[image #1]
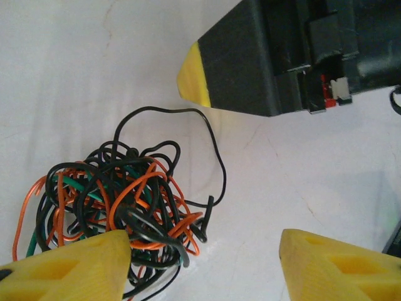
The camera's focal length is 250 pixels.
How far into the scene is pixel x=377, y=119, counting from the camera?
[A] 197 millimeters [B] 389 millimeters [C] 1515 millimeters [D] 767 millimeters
B
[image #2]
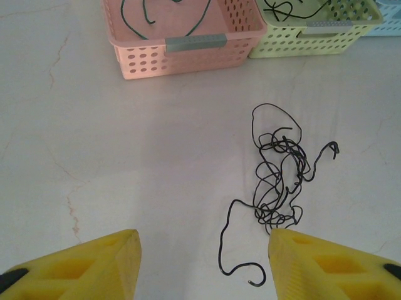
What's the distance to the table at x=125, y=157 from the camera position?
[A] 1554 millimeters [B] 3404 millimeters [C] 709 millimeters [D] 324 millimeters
D
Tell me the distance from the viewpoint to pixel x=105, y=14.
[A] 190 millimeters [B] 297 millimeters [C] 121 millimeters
B
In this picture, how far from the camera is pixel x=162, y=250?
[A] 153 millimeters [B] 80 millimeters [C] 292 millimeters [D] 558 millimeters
C
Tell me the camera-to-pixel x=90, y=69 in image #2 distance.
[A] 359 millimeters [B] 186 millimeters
A
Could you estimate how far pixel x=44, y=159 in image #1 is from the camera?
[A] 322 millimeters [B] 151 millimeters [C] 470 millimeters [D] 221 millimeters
B
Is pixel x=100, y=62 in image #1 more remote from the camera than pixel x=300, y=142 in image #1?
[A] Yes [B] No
B
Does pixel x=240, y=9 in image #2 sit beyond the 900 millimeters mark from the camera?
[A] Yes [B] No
B
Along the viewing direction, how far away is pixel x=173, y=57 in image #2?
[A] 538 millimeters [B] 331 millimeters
B
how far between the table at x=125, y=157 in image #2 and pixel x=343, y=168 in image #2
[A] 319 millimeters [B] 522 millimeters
A
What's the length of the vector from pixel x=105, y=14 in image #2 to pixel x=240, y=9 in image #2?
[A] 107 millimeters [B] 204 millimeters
B
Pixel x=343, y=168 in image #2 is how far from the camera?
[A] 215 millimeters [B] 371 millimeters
B
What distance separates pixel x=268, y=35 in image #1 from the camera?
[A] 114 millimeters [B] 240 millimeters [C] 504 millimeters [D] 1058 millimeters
A
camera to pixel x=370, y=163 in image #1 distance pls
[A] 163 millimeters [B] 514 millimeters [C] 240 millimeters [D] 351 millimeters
D
